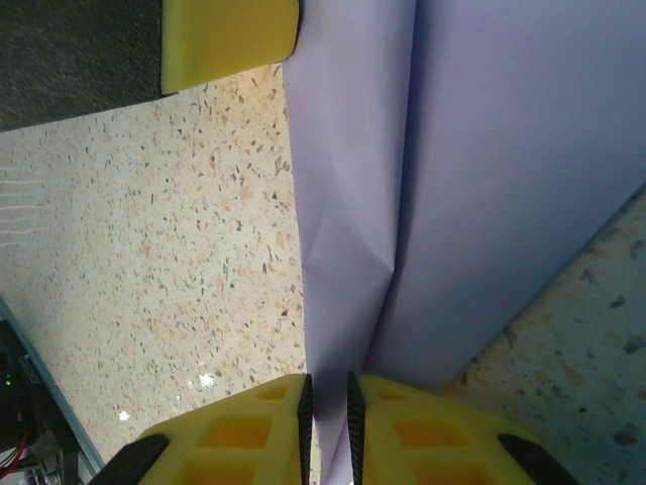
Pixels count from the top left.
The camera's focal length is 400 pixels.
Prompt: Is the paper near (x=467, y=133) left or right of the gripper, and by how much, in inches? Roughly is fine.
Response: Right: 1in

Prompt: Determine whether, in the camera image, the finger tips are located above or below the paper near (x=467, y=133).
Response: Below

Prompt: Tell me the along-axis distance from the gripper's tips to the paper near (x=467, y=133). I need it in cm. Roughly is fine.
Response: 1cm

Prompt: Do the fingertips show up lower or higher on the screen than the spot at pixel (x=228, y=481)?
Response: Higher

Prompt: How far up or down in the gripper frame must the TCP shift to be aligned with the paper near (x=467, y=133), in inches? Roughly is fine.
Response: Up: 2in

